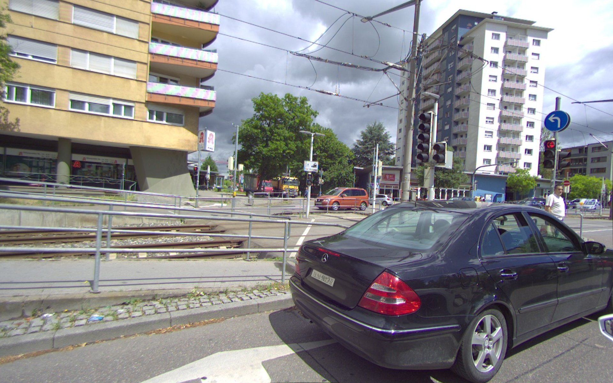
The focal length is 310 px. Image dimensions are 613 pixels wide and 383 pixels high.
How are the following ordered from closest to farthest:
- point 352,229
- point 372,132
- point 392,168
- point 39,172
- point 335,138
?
point 352,229 → point 39,172 → point 392,168 → point 335,138 → point 372,132

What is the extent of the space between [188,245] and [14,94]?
20.9 metres

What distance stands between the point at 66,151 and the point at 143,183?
17.0 feet

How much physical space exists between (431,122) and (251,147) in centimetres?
2702

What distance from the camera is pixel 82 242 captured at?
8092 mm

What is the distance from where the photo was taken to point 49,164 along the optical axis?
23825 mm

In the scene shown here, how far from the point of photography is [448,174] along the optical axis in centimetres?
4929

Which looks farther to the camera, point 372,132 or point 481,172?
point 372,132

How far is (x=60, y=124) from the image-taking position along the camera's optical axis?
20.8 meters

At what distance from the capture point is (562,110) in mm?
9077

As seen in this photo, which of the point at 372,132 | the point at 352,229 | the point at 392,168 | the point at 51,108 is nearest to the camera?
the point at 352,229

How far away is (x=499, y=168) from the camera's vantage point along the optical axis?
65.0m

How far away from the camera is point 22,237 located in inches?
325

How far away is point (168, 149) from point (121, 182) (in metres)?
4.88

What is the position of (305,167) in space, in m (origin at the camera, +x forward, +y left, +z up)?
(15.48, 0.16, 1.24)

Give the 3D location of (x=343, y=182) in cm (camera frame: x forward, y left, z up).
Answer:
(6070, -671, 220)

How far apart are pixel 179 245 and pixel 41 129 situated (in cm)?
1927

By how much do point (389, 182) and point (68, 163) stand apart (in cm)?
4949

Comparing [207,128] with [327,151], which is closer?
[207,128]

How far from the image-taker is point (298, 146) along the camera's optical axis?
32.2 meters

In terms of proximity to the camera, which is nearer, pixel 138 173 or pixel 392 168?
pixel 138 173

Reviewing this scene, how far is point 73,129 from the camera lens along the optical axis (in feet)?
69.3

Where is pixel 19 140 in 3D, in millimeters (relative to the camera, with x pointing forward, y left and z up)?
(22722, 20887, 3673)
